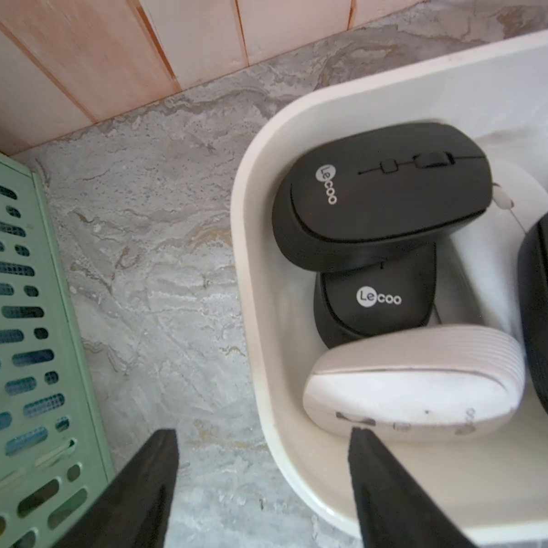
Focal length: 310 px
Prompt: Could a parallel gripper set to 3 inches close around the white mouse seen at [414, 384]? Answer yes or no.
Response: Yes.

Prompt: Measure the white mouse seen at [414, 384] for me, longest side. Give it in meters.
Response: 0.090 meters.

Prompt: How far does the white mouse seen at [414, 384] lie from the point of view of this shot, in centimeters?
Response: 12.3 centimeters.

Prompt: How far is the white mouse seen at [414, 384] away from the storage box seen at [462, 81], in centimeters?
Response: 11.9 centimeters.

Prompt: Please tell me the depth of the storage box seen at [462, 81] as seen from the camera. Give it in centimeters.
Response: 12.7 centimeters.

